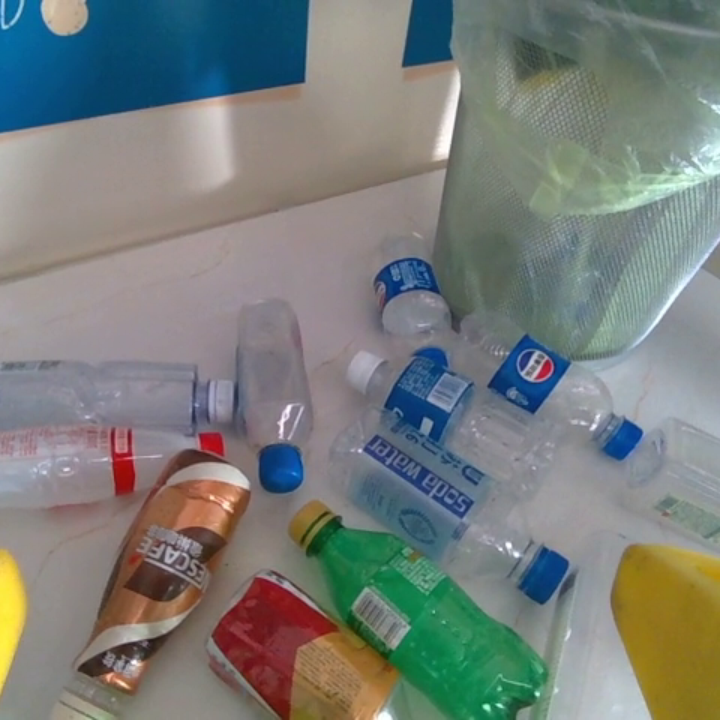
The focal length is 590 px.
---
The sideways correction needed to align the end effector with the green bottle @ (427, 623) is 60mm right.
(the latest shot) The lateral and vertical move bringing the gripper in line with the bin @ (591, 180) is 180mm right and 12mm up.
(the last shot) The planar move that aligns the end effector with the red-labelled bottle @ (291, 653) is 10mm left and 187mm down.
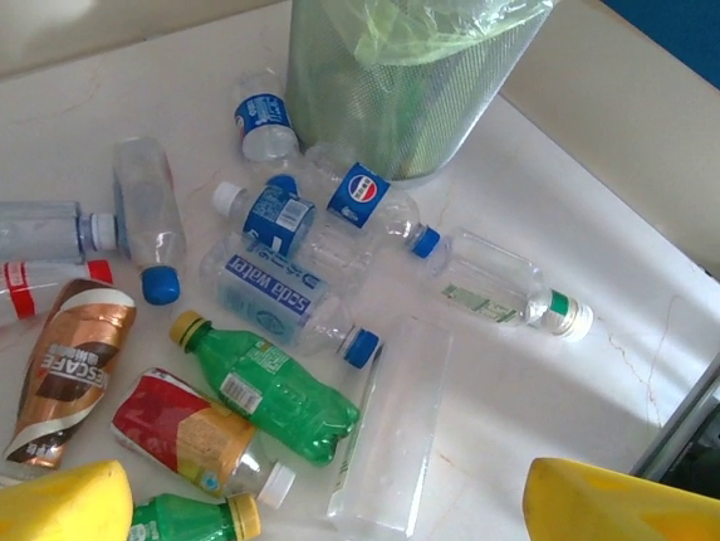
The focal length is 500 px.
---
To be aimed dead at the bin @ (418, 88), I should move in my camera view up.
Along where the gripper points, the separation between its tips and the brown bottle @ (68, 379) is 214mm.
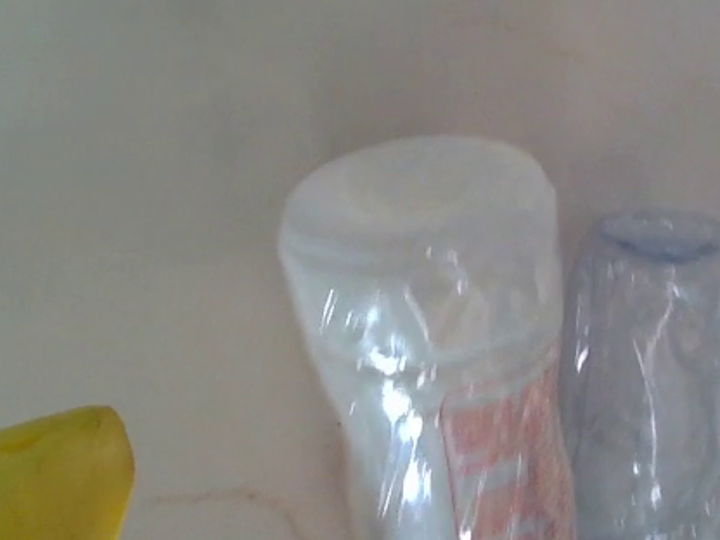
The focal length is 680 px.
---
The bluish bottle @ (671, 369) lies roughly 87mm from the fingertips.
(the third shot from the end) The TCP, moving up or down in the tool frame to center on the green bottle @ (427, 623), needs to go 186mm down.
